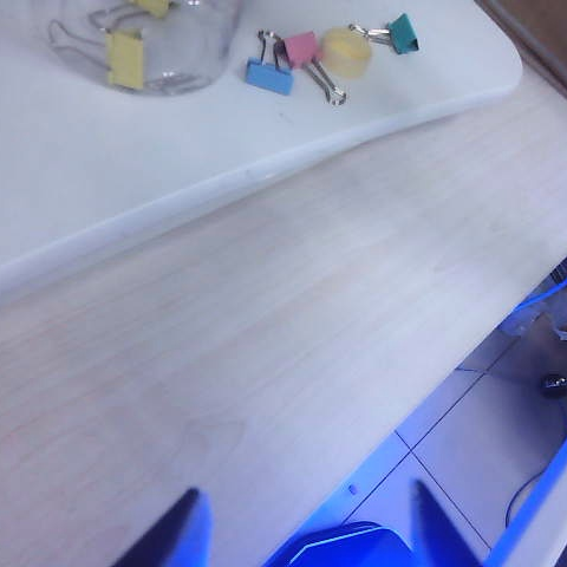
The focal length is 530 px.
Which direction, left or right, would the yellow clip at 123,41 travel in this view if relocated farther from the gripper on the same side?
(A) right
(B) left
(B)
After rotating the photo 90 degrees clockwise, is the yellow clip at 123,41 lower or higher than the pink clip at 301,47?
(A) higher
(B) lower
(A)
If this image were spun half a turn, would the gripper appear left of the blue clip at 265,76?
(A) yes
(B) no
(A)
